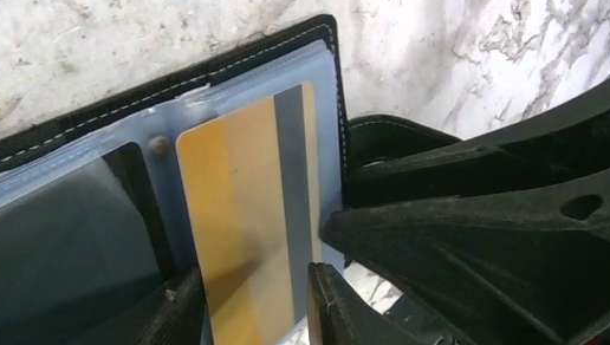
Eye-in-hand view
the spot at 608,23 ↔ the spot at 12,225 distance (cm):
52.5
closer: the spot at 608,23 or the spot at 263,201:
spot at 263,201
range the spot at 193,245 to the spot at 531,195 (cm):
9.6
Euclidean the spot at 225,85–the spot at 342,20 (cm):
6.1
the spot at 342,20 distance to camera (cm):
18.3
